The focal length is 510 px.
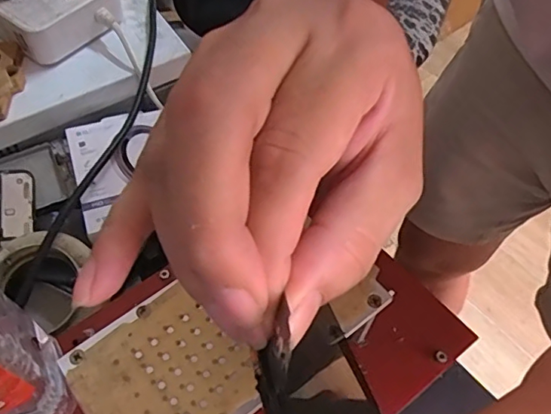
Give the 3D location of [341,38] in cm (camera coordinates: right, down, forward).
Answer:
(1.8, -4.7, 14.8)

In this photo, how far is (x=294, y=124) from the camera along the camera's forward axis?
136 millimetres

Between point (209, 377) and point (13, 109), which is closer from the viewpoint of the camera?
point (209, 377)

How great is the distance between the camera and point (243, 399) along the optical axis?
0.245 metres

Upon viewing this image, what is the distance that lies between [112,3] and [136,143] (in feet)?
0.464

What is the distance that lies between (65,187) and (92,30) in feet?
0.501

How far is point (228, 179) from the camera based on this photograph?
4.63 inches

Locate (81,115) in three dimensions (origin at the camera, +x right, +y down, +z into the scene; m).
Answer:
(-0.179, -0.084, 0.457)

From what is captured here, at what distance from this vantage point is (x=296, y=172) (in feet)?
0.438

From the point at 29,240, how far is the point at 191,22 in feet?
2.978

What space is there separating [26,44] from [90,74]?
62 millimetres

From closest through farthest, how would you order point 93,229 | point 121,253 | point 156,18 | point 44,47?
point 121,253
point 93,229
point 44,47
point 156,18

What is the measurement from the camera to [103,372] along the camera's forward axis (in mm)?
248

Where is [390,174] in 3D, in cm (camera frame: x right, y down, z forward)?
(3.5, -1.0, 16.4)

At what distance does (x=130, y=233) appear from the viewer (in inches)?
5.85

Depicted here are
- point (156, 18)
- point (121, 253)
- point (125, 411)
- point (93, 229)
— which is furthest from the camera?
point (156, 18)

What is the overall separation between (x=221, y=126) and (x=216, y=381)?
0.169 meters

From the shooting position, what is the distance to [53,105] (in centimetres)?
43.3

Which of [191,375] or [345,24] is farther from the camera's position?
[191,375]

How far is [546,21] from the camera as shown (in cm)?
33.4

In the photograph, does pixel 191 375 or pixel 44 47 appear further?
pixel 44 47

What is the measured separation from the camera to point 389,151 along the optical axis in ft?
0.546

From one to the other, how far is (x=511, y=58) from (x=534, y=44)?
0.170 metres
